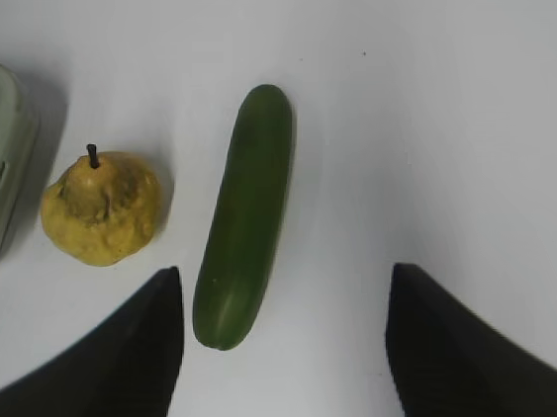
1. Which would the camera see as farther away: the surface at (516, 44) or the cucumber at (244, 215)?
The surface at (516, 44)
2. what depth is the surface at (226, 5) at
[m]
~0.376 meters
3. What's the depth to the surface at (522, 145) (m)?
~0.337 meters
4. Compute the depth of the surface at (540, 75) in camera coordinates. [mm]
~347 millimeters
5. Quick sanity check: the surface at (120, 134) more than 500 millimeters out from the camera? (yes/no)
No
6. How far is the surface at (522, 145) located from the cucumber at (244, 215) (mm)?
~201 millimeters
